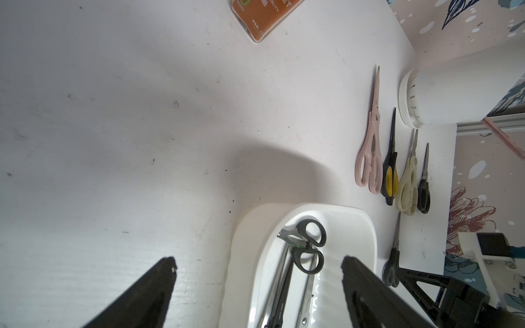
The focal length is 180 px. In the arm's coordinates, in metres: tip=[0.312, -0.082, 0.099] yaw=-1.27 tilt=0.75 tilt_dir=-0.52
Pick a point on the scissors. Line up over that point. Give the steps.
Scissors: at (369, 154)
Spot straight below the gripper: (205, 221)
Offset right in the picture ≈ 0.271 m
Offset up in the picture ≈ 0.061 m
Picture right, in the arm's axes = (cos(yaw), sin(yaw)) = (cos(-1.27), sin(-1.27)) = (0.296, -0.955)
Picture up, in the arm's axes = (-sin(yaw), cos(yaw)) = (0.955, 0.296)
Move = offset right * picture right + offset up * picture up = 0.271 * (0.296, -0.955) + 0.061 * (0.955, 0.296) = (0.138, -0.241) m
Goal = tip + move = (0.312, -0.082) + (0.138, -0.241) = (0.450, -0.323) m
Length of the move = sqrt(0.138^2 + (-0.241)^2) = 0.278 m
Lined up already (within 0.02 m)? 0.278 >= 0.02, so no
